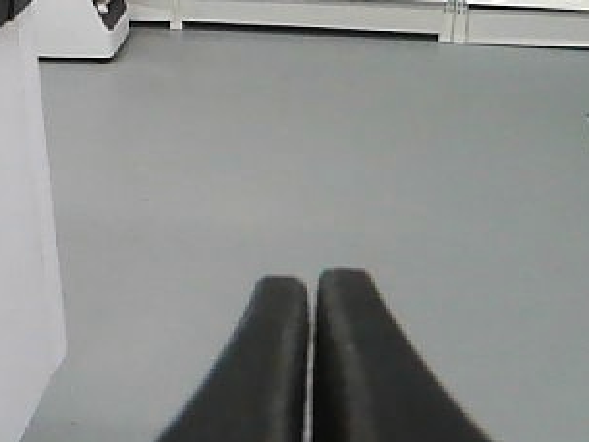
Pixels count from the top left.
[request] From the camera, how far is the surface at <199, 45>?
[1] 1.7 m
[2] 3.0 m
[reply] 2
[request] Could you tell me how far apart the surface at <427, 232> and the surface at <433, 176> really are?
[1] 0.2 m
[2] 0.4 m
[3] 0.1 m
[4] 0.3 m
[reply] 4
[request] Work out which of the surface at <586, 89> and the surface at <427, 232> is closer to the camera.
[1] the surface at <586, 89>
[2] the surface at <427, 232>
[reply] 2
[request] Which of the surface at <348, 159> or the surface at <226, 87> is the shorter distance from the camera?
[1] the surface at <226, 87>
[2] the surface at <348, 159>
[reply] 2
[request] Let me check the distance from the surface at <348, 159> to the surface at <336, 192>.
[1] 0.2 m
[2] 0.3 m
[reply] 1
[request] depth from camera for the surface at <336, 192>
[1] 0.5 m
[2] 2.2 m
[3] 1.1 m
[reply] 2
